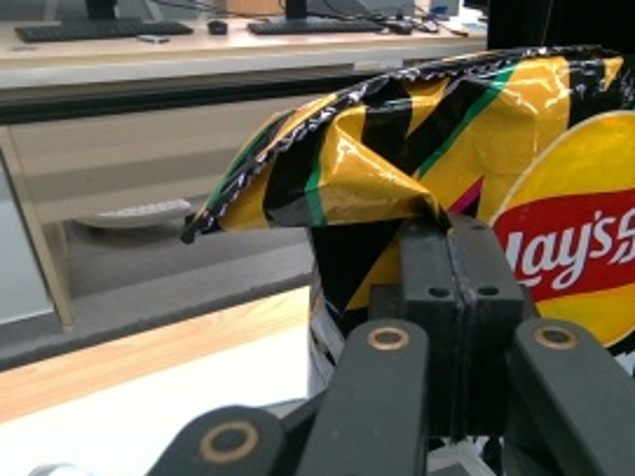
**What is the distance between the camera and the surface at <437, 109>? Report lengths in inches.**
4.6

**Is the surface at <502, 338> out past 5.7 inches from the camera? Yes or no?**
No.

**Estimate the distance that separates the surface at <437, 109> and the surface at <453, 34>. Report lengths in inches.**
68.1

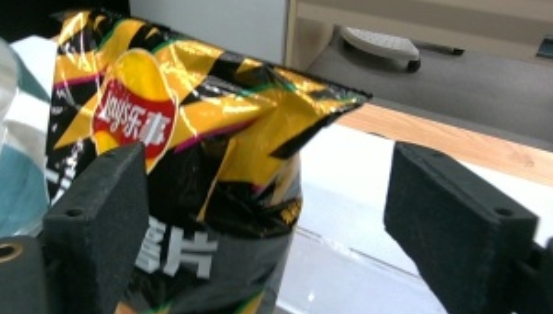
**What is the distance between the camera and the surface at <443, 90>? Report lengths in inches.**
69.6

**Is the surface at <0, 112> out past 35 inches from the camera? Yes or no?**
No.

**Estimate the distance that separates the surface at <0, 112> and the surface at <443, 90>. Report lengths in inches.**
67.9

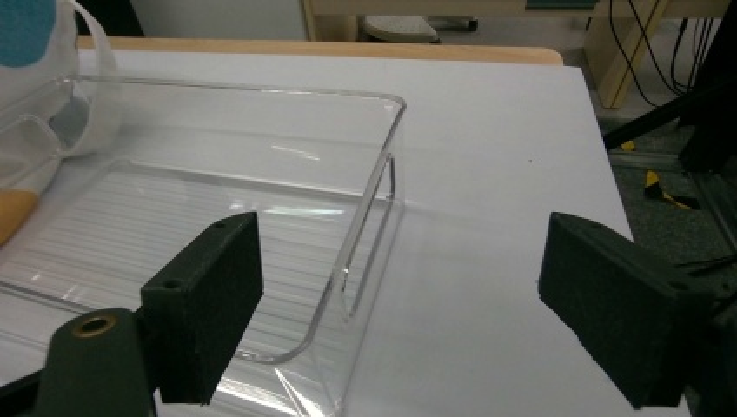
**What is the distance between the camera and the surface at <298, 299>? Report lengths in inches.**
8.3

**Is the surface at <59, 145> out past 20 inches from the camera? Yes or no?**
No.

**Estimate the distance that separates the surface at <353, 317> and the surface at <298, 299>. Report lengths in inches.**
1.3

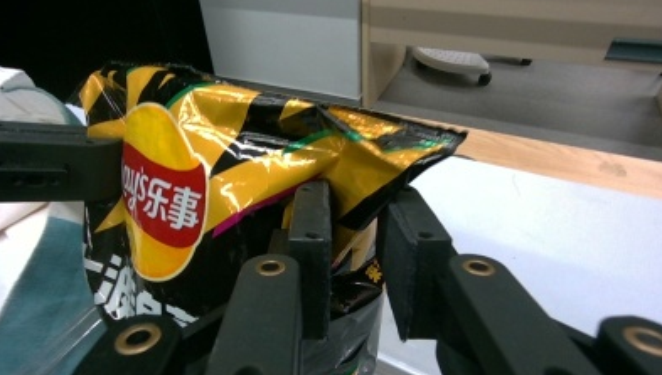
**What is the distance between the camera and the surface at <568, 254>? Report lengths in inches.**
11.2

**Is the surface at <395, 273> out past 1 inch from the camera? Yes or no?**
Yes.

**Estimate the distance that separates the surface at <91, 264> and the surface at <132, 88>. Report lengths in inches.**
3.4

